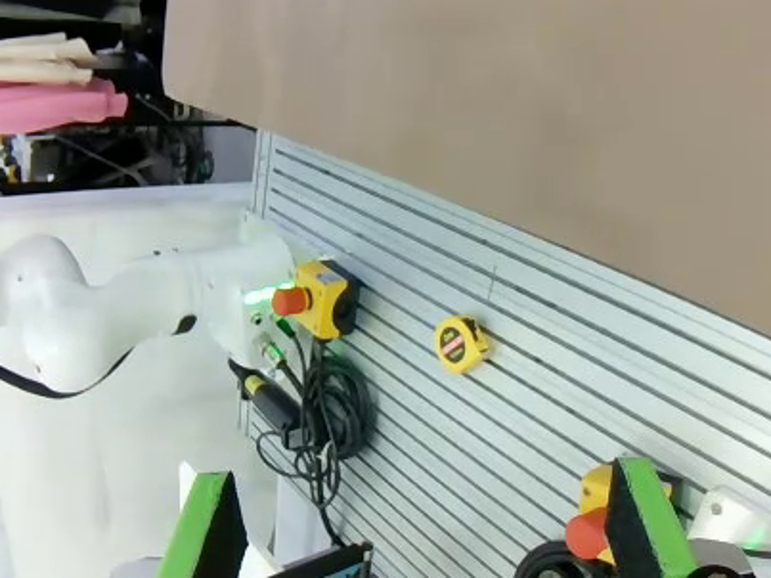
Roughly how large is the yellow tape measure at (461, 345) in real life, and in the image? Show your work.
Physical size ≈ 5.8 cm
Edge pixels: (448, 318), (472, 366)
Size in pixels = √((472 - 448)² + (366 - 318)²) = 54 px
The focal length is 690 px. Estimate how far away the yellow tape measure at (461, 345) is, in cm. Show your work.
Depth = focal length · physical size / size in pixels = 690 · 5.8 / 54 = 74.1 cm
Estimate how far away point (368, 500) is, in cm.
94.3
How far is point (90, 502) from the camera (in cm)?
183.1
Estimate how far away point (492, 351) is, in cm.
73.3
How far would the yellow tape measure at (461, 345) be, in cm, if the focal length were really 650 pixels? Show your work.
Depth = focal length · physical size / size in pixels = 650 · 5.8 / 54 = 69.8 cm
